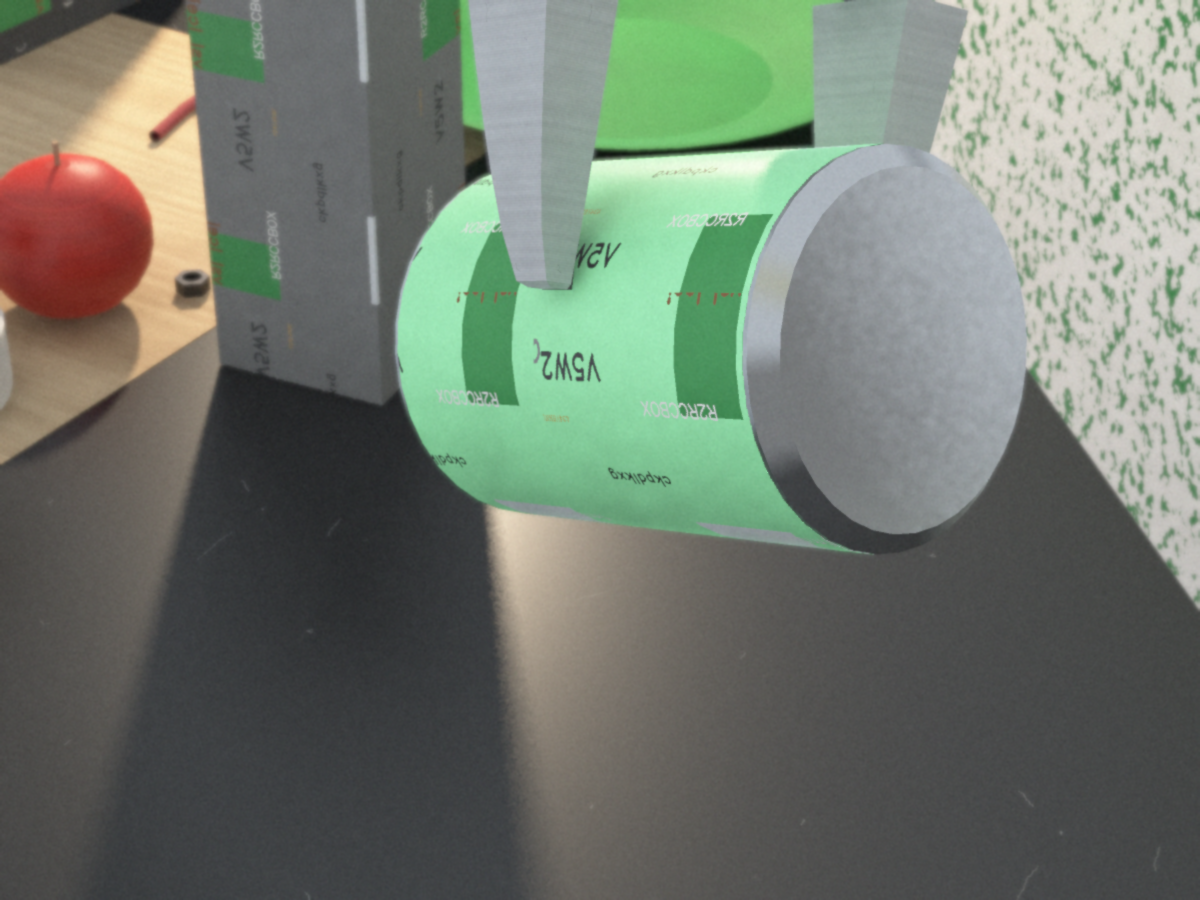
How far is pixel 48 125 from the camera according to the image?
1.124 m

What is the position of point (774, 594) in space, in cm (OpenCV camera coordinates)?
(6.1, 5.0, 81.0)

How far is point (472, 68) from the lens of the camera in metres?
1.173

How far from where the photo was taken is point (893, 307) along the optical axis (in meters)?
0.412

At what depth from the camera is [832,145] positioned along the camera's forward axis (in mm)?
485

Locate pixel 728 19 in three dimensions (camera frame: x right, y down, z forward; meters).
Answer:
(0.068, -0.227, 1.223)

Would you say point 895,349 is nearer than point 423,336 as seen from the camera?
Yes

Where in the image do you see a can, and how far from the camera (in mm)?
(728,350), 398 mm

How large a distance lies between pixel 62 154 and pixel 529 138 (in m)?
0.576

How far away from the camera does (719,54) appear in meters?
1.193

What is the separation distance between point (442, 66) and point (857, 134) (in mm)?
433

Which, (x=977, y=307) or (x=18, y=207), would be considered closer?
(x=977, y=307)

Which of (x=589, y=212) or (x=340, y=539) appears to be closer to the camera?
(x=589, y=212)

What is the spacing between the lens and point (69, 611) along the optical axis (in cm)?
79.9

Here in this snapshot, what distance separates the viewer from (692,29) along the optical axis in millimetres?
1220

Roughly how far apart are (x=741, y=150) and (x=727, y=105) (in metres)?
0.042

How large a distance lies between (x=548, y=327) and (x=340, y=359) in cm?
48.3

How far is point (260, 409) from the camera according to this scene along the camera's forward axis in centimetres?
91.0
